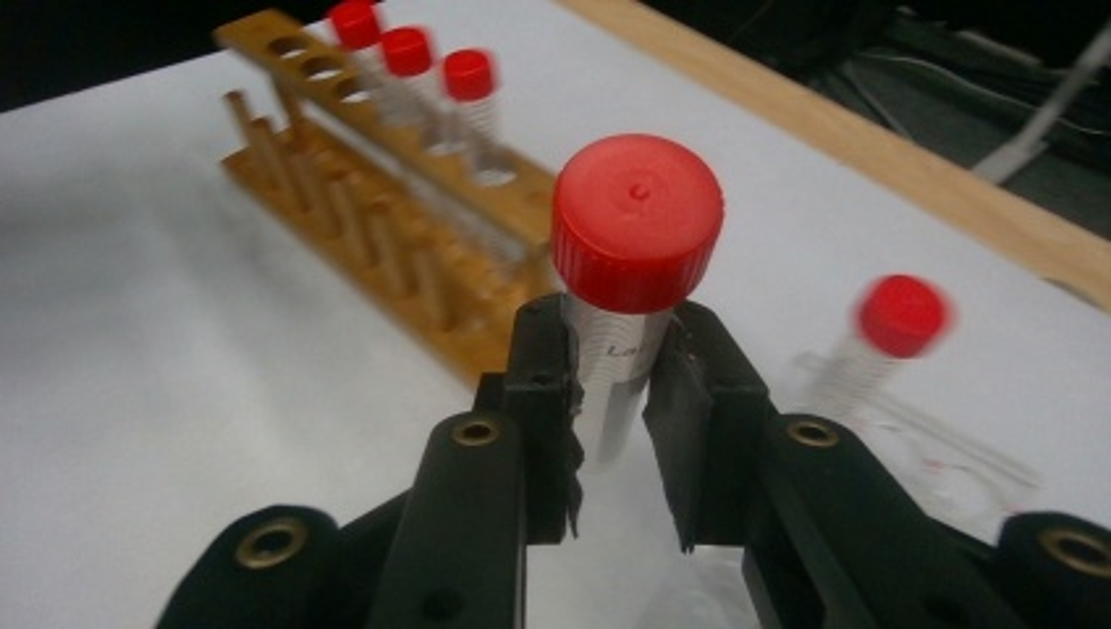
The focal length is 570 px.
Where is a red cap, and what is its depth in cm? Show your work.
Pixel: (638, 216)
Endpoints: (638, 134), (638, 313)
Size in pixels = 313 - 134 = 179 px
Actual size ≈ 1.9 cm
Depth = focal length · actual size / size in pixels = 570 · 1.9 / 179 = 6.1 cm
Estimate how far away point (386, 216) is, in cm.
24.4
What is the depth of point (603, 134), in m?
0.409
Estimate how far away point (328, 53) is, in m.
0.291
